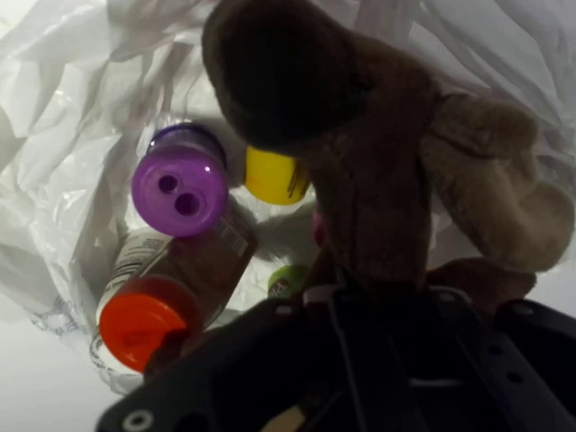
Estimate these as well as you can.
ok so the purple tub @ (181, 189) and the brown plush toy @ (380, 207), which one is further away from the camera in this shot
purple tub
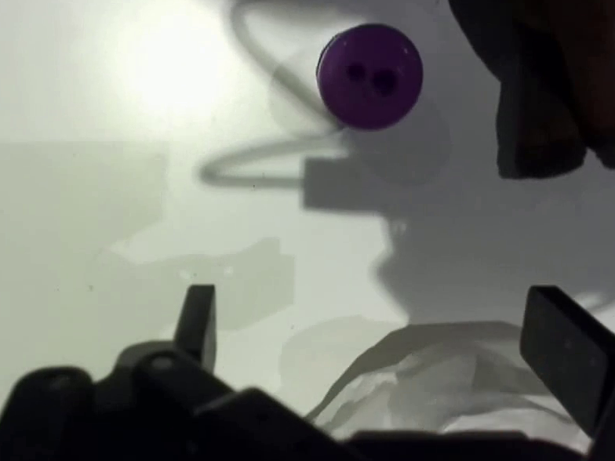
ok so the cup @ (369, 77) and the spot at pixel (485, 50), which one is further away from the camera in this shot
spot at pixel (485, 50)
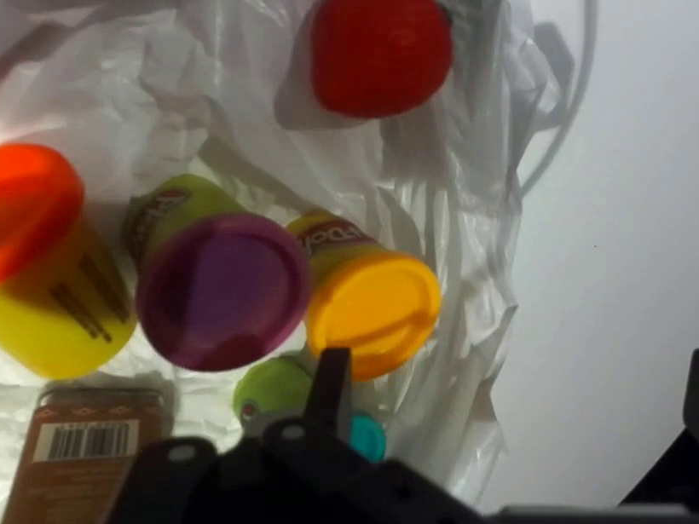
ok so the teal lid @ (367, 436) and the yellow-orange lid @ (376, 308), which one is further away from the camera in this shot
teal lid
